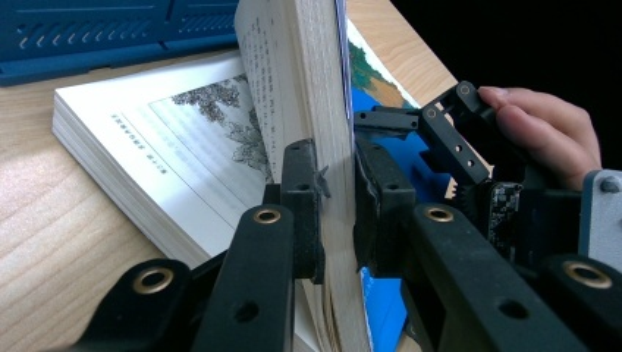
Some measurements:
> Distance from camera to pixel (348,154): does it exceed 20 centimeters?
No.
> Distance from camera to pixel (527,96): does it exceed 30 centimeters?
No.
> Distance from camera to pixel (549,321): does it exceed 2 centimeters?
Yes.
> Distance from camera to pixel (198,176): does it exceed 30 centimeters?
No.
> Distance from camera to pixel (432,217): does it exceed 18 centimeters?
No.
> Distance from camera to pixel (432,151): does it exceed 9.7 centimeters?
Yes.
